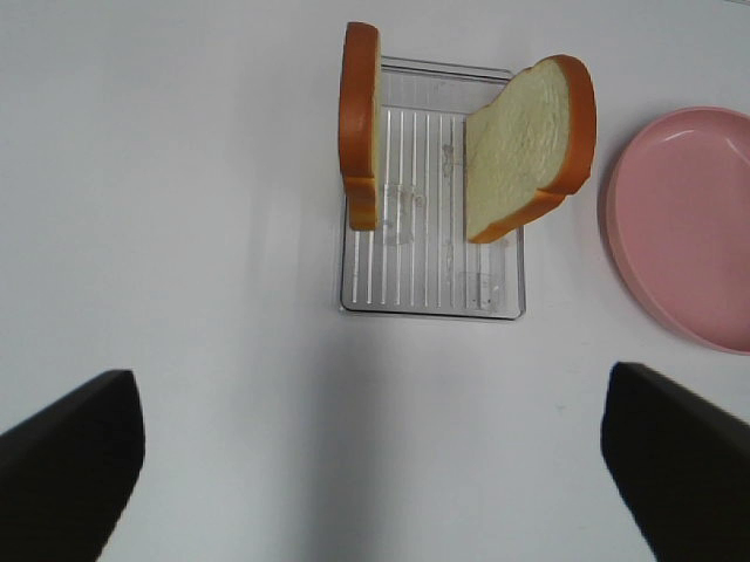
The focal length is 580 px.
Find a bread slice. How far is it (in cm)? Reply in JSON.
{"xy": [532, 139], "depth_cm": 38.0}
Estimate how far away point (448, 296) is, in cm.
45.0
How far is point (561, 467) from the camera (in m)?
0.435
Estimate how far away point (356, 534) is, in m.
0.399
